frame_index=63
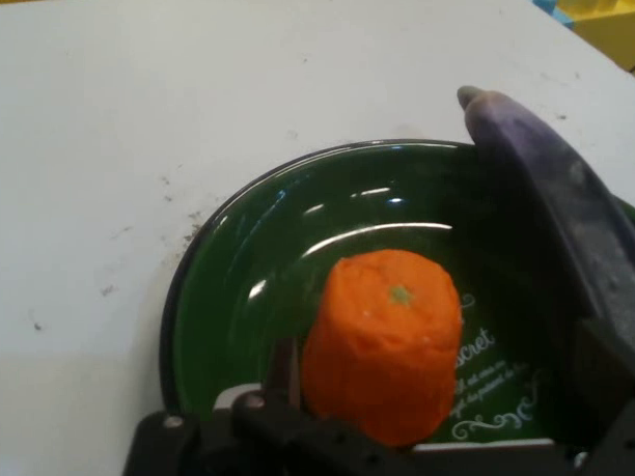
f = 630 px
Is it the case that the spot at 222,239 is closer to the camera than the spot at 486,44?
Yes.
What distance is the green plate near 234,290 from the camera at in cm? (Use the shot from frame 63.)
25.3
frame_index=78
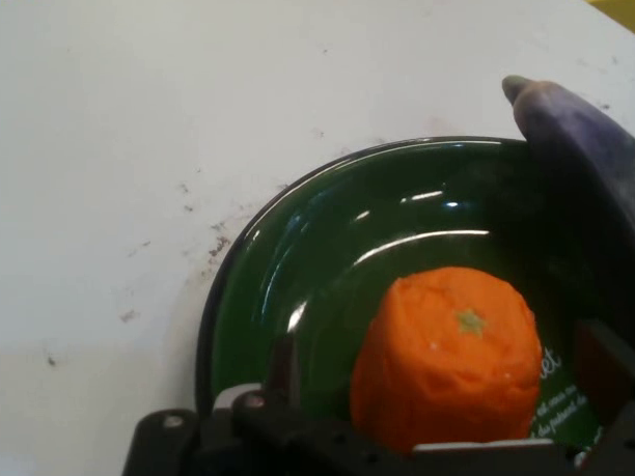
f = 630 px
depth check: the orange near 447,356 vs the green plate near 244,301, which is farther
green plate
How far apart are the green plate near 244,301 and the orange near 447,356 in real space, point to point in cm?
7.4
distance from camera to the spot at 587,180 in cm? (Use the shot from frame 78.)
23.9
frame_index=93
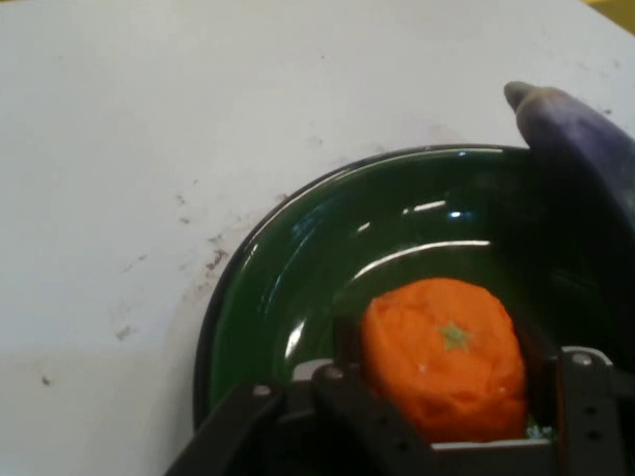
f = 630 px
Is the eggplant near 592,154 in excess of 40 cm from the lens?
No.
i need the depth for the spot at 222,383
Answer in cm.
19.1
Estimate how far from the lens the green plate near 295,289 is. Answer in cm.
23.6
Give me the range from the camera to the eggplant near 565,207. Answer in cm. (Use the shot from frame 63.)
25.2
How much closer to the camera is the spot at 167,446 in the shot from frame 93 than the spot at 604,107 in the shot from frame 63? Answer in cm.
20.6
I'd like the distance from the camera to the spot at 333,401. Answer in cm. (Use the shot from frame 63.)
21.4
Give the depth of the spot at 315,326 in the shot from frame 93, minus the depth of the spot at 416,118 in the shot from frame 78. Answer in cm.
-11.5
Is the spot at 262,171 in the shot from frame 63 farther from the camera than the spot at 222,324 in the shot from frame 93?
Yes.
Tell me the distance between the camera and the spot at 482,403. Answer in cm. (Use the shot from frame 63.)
24.3
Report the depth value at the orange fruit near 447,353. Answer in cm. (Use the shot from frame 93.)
16.1
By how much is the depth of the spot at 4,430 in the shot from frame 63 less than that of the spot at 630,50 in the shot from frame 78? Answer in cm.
20.0
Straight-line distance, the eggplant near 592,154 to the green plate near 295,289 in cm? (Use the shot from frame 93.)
12.4
